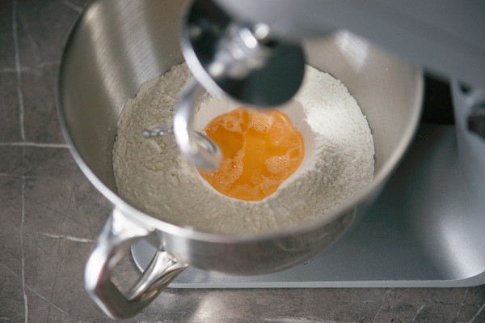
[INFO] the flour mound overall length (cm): 17.1
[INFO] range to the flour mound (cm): 44.3
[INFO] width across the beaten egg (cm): 7.0
